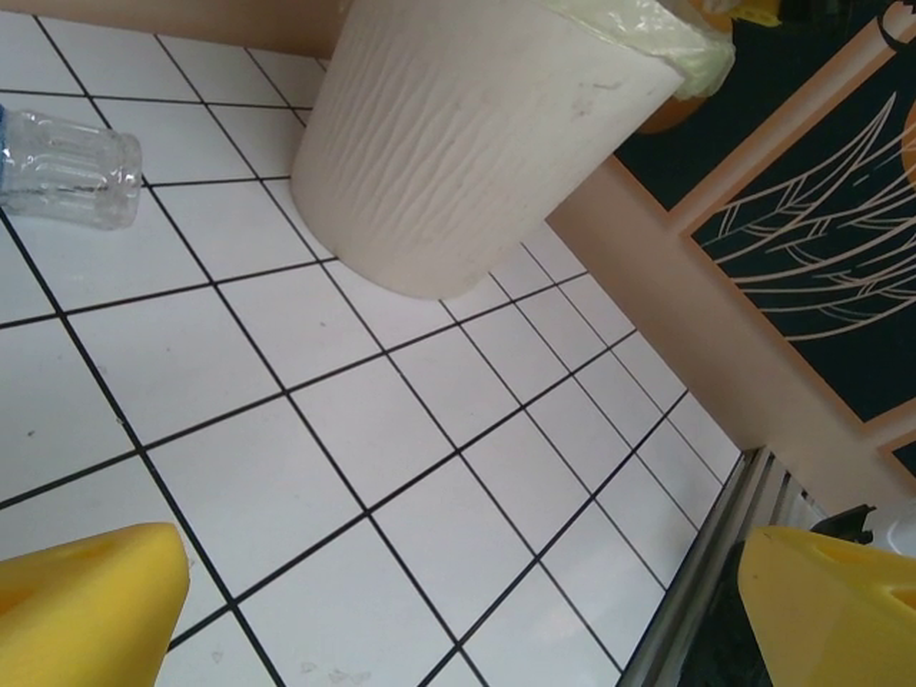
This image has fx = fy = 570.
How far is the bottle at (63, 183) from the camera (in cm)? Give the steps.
Physical size ≈ 6.1 cm
Endpoints: (58, 218), (74, 123)
Apparent size = sqrt((74 - 58)^2 + (218 - 123)^2) = 96 px
Depth = focal length * physical size / apparent size = 570 * 6.1 / 96 = 36.2 cm
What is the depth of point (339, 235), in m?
0.487
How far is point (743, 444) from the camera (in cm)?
76.6
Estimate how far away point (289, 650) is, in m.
0.299
